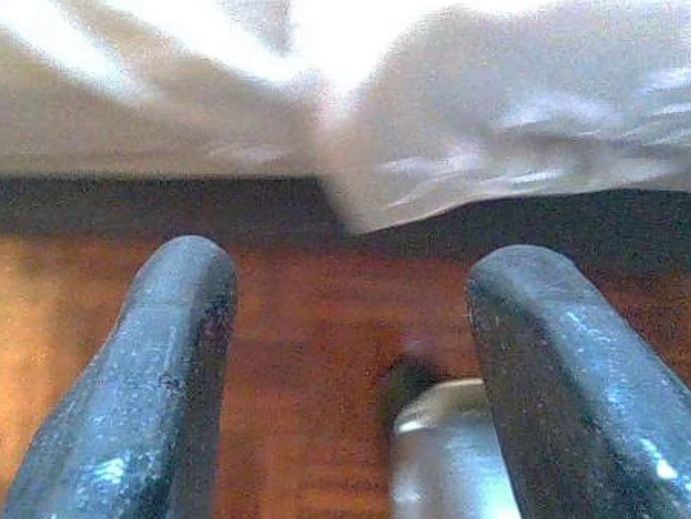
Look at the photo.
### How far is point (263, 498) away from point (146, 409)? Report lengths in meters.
Roughly 0.660 m.

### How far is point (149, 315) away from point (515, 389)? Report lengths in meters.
Roughly 0.051 m.

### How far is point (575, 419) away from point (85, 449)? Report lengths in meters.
Roughly 0.050 m.

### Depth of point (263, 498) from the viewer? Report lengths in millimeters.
Roughly 669 mm.

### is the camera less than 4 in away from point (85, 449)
Yes.

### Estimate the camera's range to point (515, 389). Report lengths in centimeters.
Roughly 8.8 cm.

